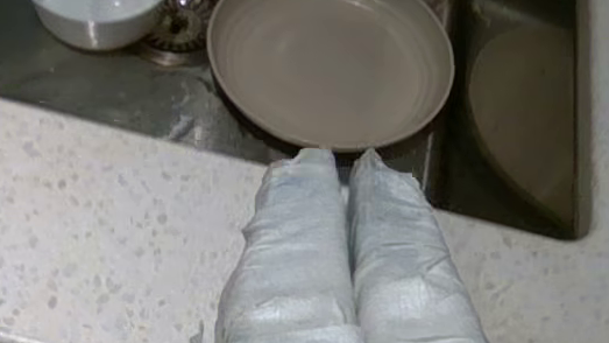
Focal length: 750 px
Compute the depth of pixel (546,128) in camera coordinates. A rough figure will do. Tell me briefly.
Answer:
Pixel (546,128) has a depth from the camera of 16 inches.
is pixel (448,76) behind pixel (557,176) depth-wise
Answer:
yep
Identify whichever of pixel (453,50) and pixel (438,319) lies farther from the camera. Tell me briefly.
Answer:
Of pixel (453,50) and pixel (438,319), the one sitting further away is pixel (453,50).
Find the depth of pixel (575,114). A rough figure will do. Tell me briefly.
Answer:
The camera sees pixel (575,114) at a depth of 15 inches.
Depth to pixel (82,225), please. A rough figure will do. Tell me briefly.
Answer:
The distance between the lens and pixel (82,225) is 11 inches.
